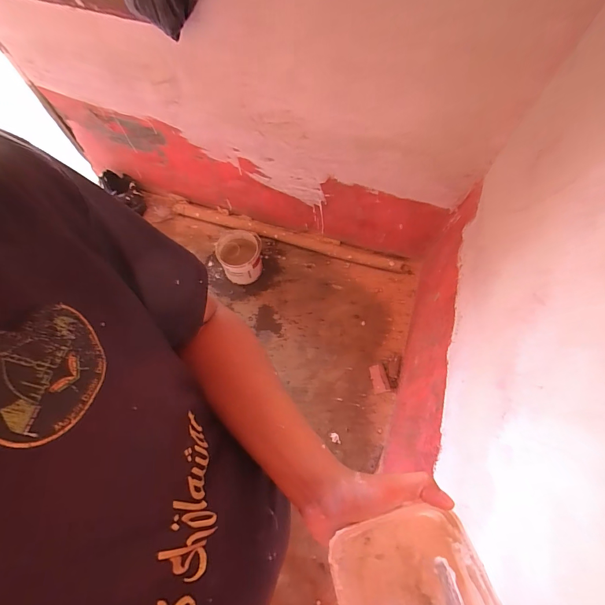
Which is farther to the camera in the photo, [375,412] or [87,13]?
[375,412]

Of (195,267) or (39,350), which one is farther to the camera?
(195,267)

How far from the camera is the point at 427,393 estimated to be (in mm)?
1028

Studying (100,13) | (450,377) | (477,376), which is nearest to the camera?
(477,376)

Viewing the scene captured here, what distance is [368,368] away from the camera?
1480 millimetres

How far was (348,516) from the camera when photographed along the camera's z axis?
30.9 centimetres

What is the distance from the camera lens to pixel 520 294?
0.671 m

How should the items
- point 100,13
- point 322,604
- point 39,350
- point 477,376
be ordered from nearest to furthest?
point 39,350 → point 477,376 → point 100,13 → point 322,604

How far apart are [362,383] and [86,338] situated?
1374mm

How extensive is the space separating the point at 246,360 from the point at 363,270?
1.355 metres

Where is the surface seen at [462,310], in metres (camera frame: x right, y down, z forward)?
(0.447, 0.022, 0.959)

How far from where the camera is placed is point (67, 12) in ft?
3.348

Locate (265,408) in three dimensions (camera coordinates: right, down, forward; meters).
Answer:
(-0.038, 0.108, 0.348)

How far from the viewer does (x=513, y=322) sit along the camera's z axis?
0.668 meters

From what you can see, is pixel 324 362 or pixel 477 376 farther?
pixel 324 362

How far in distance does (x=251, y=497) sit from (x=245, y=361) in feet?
0.427

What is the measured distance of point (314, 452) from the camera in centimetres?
33.8

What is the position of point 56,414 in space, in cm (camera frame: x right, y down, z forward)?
(-11.4, 5.2, 15.9)

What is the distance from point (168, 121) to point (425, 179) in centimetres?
99.1

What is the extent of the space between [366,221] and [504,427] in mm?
1074

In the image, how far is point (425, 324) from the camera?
4.361 ft

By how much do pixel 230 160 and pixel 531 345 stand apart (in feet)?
4.157

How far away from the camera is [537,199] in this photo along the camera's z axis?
696 millimetres
